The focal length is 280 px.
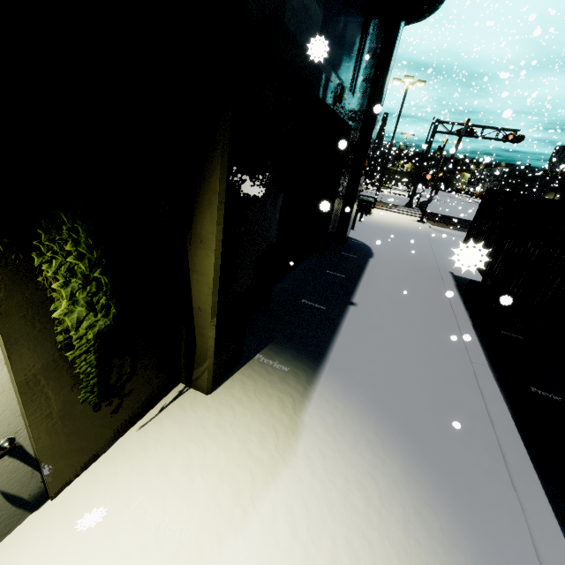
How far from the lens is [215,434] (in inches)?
139

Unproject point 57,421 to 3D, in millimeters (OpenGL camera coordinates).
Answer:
(-1962, -1214, -2467)

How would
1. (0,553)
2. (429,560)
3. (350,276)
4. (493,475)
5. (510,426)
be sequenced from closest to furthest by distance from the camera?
(0,553)
(429,560)
(493,475)
(510,426)
(350,276)

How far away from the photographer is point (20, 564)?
2260mm

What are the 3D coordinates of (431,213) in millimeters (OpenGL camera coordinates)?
(16208, 7551, -30781)

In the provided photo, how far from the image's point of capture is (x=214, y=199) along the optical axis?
9.60 ft

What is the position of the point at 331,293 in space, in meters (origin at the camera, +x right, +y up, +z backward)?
(1.36, -0.31, -7.87)

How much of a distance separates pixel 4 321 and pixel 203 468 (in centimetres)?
240

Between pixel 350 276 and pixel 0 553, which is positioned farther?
pixel 350 276

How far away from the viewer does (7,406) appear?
6.88 ft

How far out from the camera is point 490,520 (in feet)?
10.2

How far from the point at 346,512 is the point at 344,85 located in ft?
28.8

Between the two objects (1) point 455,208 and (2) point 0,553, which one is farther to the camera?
(1) point 455,208

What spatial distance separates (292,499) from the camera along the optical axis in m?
3.00

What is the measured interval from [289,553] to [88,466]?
7.21ft

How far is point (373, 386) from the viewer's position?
15.6 ft

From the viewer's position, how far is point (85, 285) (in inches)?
85.6

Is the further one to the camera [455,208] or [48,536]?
[455,208]

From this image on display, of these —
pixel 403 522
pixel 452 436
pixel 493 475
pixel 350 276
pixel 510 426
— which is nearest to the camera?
pixel 403 522

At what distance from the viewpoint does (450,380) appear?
5.22m

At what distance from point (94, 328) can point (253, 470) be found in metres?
2.32

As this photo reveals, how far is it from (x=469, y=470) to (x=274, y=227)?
486cm

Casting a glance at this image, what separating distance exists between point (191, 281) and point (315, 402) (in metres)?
2.56
